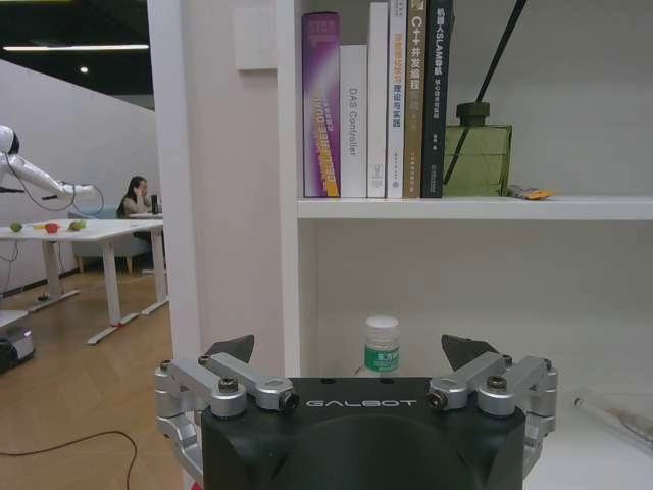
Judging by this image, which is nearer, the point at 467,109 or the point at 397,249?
the point at 467,109

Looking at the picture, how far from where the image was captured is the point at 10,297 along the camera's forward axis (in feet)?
11.75

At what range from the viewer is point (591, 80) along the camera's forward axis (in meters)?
0.60

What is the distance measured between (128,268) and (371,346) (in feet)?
15.51

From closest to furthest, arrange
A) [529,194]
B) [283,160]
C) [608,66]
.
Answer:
[283,160] < [529,194] < [608,66]

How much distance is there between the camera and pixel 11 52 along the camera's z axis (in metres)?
5.30

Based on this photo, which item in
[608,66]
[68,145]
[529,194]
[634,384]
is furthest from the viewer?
[68,145]

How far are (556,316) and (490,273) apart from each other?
13.8 centimetres

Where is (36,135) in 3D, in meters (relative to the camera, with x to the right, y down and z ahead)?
(-2.802, -1.104, 3.795)

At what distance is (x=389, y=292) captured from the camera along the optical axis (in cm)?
67.8

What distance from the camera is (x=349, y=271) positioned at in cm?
67.5

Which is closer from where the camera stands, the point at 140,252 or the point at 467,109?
the point at 467,109

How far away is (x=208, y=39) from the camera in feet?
2.06

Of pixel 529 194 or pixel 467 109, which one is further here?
pixel 467 109

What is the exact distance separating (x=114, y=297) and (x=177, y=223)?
2564 millimetres

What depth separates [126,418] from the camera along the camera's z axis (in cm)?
187.4

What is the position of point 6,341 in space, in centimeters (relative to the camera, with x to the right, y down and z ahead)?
(-185.5, 52.2, 228.3)

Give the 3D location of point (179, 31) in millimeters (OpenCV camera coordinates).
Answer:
(-234, -342, 619)

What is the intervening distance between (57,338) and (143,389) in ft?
3.63

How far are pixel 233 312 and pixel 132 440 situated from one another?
1.41 meters

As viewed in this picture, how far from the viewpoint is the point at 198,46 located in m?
0.63

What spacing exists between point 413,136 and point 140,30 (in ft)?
20.41

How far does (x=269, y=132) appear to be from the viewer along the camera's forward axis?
2.123ft
